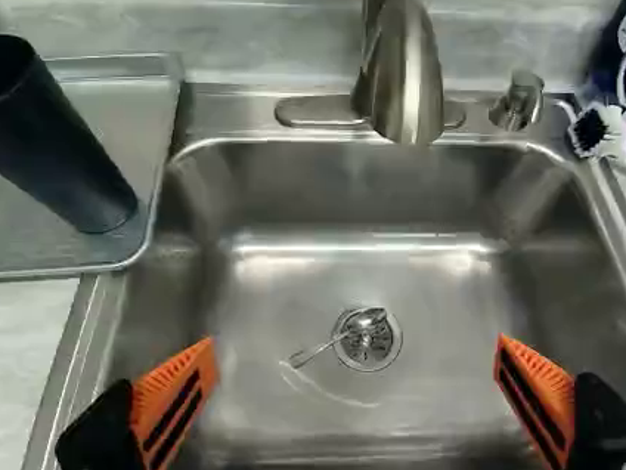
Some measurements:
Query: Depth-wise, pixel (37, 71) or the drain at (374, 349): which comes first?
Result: Pixel (37, 71), by the look of it.
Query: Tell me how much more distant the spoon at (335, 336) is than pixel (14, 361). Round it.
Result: Roughly 21 centimeters.
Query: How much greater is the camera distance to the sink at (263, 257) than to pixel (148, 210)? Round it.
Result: That's about 21 centimeters.
